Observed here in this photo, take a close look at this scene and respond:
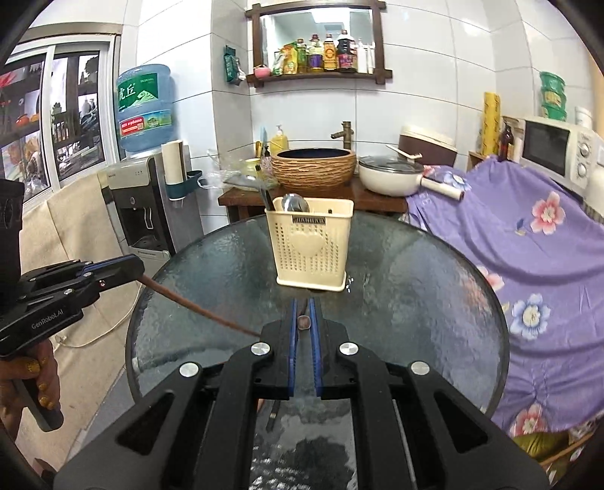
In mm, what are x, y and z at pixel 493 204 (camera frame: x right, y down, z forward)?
(772, -158, 685)

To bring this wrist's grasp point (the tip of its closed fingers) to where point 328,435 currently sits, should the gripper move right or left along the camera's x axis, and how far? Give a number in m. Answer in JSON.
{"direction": "right", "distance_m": 0.031}

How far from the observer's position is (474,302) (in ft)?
1.20

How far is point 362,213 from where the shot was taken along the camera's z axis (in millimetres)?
757

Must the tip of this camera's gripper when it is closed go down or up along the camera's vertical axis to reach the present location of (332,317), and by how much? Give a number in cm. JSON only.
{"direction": "down", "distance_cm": 9.0}

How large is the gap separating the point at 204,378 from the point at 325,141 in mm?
1314

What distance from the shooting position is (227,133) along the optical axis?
989 mm

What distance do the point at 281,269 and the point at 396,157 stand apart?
32.36 inches

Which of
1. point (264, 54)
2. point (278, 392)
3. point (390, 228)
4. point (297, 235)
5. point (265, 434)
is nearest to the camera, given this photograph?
point (278, 392)

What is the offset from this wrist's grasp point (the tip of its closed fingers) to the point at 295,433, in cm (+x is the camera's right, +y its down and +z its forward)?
(-0.8, 19.2, 8.0)

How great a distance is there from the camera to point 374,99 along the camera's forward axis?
3.391 feet

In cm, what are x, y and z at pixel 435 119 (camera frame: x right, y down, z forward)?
(75.2, -69.5, 100.2)

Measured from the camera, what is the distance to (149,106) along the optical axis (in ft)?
2.20

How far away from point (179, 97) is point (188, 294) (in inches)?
36.95

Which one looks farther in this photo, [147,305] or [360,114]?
[360,114]

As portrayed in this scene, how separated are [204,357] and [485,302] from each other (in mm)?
537

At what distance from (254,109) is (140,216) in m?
0.86

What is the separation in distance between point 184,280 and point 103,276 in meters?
0.38

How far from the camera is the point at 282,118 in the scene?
1184mm

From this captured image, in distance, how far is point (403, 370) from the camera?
6.7cm

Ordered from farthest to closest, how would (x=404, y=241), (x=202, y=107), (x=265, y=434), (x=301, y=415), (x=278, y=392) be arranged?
(x=202, y=107) > (x=404, y=241) > (x=301, y=415) > (x=265, y=434) > (x=278, y=392)

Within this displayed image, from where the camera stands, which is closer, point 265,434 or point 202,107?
point 265,434

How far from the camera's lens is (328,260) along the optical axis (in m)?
0.41

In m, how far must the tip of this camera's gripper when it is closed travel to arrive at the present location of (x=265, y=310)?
0.29

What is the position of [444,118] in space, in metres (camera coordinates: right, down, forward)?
(0.809, -0.705, 0.984)

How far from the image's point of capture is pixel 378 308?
1.278ft

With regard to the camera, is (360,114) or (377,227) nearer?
(377,227)
